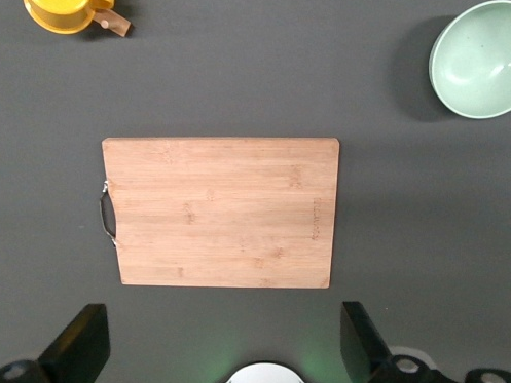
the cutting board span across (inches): 13
